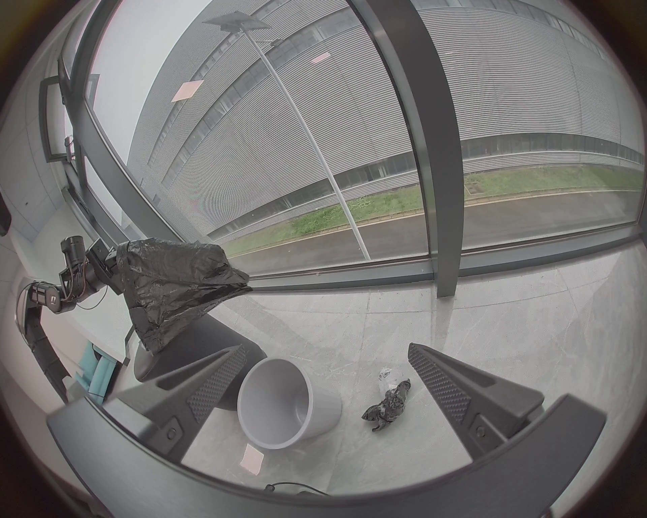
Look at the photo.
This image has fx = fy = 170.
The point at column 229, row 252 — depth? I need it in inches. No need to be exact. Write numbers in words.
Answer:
Thirty-eight inches
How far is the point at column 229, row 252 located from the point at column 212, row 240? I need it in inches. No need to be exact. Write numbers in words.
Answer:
Five inches
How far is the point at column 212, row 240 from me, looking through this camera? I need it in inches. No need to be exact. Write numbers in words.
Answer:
Thirty-seven inches
